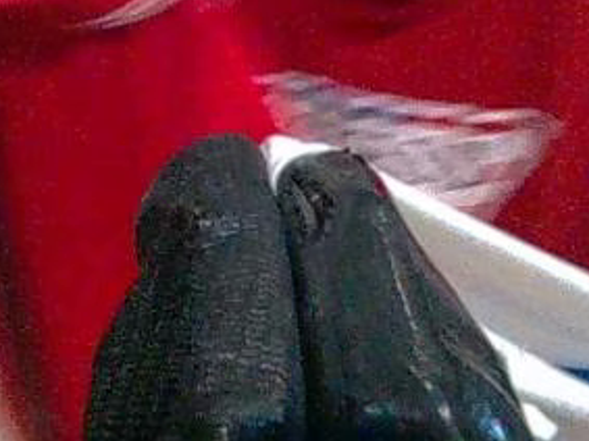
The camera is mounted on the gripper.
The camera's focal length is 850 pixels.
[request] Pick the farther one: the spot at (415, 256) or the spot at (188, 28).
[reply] The more distant is the spot at (188, 28).
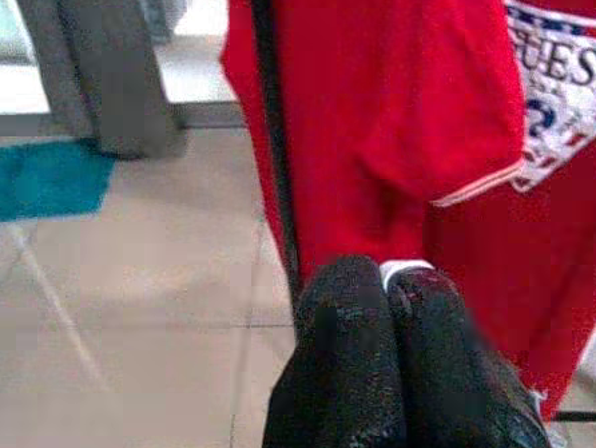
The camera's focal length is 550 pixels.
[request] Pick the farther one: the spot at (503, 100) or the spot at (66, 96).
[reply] The more distant is the spot at (66, 96).
